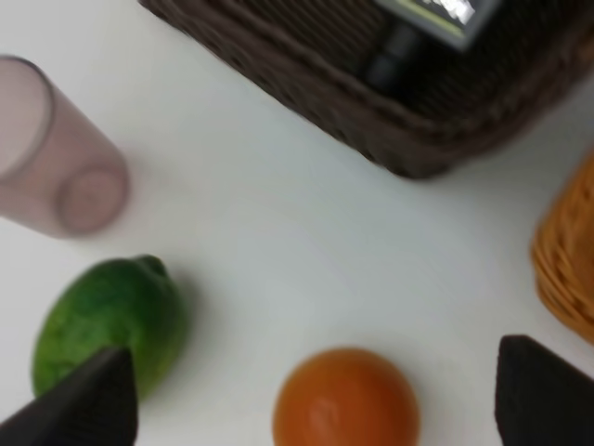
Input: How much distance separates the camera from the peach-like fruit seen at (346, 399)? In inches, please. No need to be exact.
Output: 10
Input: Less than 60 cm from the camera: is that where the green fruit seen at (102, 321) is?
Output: yes
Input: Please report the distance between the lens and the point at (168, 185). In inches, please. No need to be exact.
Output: 13
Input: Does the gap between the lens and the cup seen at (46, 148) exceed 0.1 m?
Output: yes
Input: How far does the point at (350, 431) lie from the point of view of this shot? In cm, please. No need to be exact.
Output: 24
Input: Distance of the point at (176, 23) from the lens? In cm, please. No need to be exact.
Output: 34
